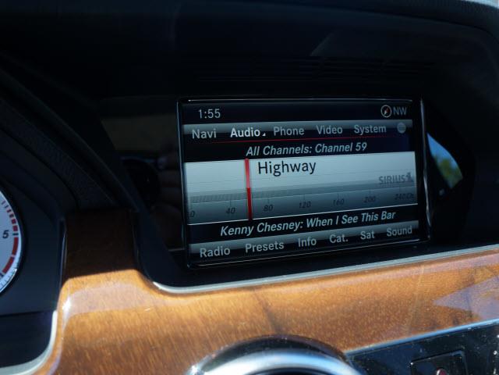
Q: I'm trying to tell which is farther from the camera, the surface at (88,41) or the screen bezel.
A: the screen bezel
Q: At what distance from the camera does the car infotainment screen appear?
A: 43.1 cm
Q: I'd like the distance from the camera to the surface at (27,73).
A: 38.2 cm
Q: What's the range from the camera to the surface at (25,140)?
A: 38.0 cm
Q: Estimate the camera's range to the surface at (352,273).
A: 39.5 cm
